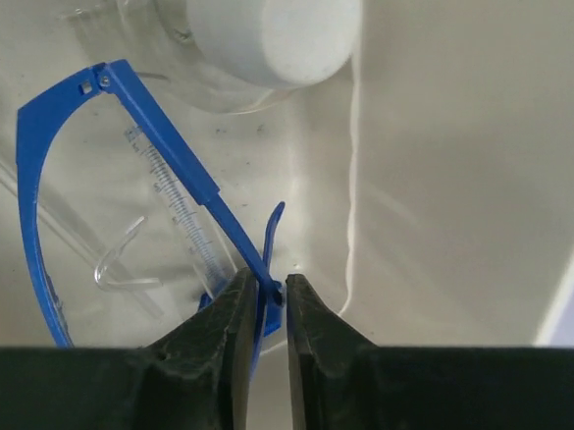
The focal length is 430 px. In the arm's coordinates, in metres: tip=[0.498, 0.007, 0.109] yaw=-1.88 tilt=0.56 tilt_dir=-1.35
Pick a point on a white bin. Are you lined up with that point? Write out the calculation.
White bin: pixel (444, 161)
Where the gripper would land: (269, 277)
Offset right in the picture ≈ 0.071 m
Offset up in the picture ≈ 0.032 m
Picture right, in the arm's axes = (cos(yaw), sin(yaw)) = (cos(-1.88), sin(-1.88)) = (-0.304, -0.953)
Picture up, in the arm's axes = (-sin(yaw), cos(yaw)) = (0.953, -0.304)
Move = offset right × picture right + offset up × picture up = 0.071 × (-0.304, -0.953) + 0.032 × (0.953, -0.304) = (0.009, -0.077) m
Target = tip + move = (0.498, 0.007) + (0.009, -0.077) = (0.507, -0.070) m
Length of the move = √(0.009² + (-0.077)²) = 0.078 m
Lined up (within 0.02 m)? 0.078 ≥ 0.02, so no
